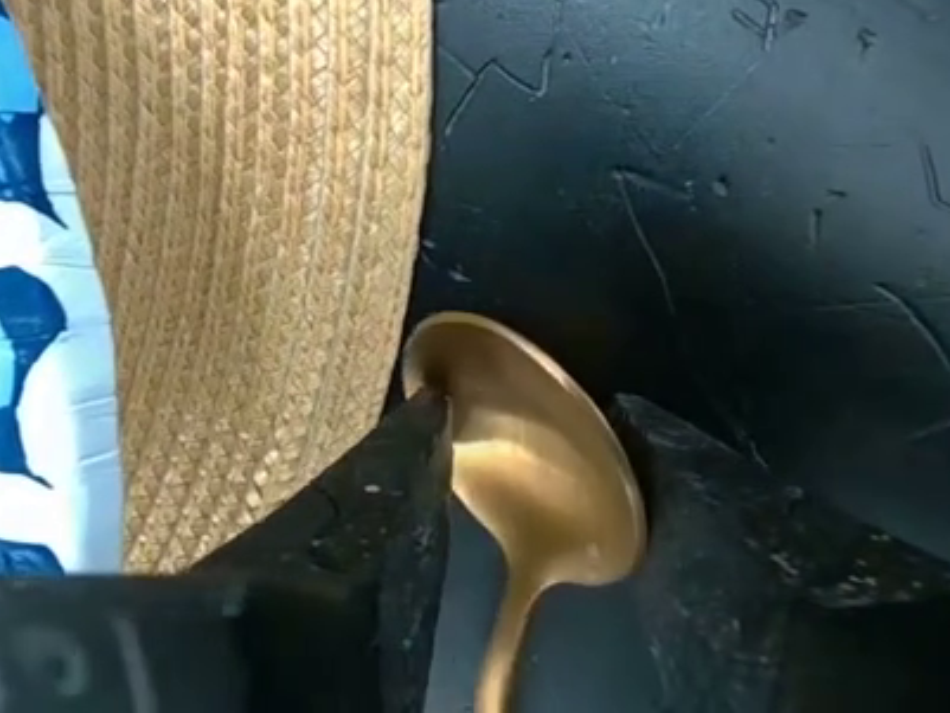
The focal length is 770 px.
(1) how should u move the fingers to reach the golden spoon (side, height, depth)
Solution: That's 0.0 cm right, 0.6 cm down and 0.7 cm back.
